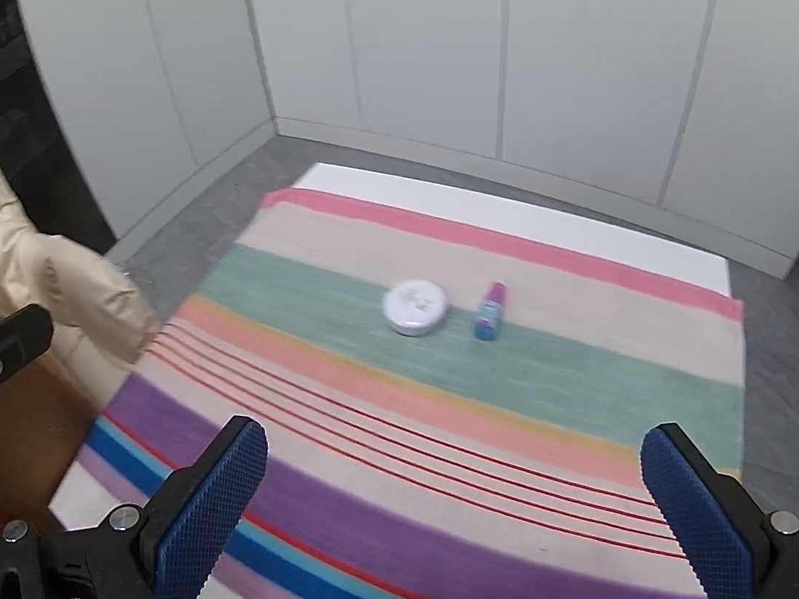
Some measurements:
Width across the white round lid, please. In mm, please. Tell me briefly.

Just about 57 millimetres.

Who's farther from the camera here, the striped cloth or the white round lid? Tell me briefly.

Probably the white round lid.

